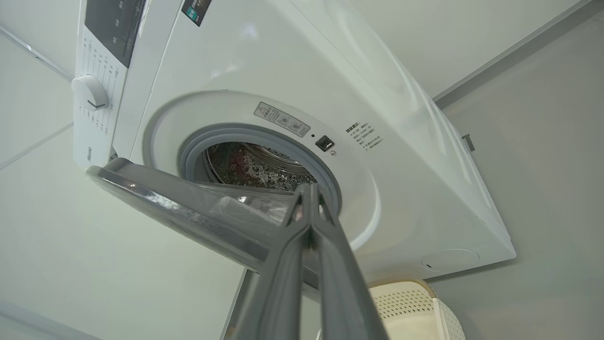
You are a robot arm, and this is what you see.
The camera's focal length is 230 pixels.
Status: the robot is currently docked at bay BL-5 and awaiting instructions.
Prompt: What depth does the camera see the washing machine @ [331, 71] at, in mm? Just the number.
Response: 226

Prompt: How far is pixel [120, 80] from where the picture was taken, in mm? Just the number.
Response: 306

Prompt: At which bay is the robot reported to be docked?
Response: The robot is reported to be docked at bay BL-5.

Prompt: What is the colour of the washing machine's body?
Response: The body of the washing machine is white.

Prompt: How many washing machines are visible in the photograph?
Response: One

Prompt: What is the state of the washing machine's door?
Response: It is open.

Prompt: What depth does the camera see pixel [479, 262] at, in mm? Just the number.
Response: 398

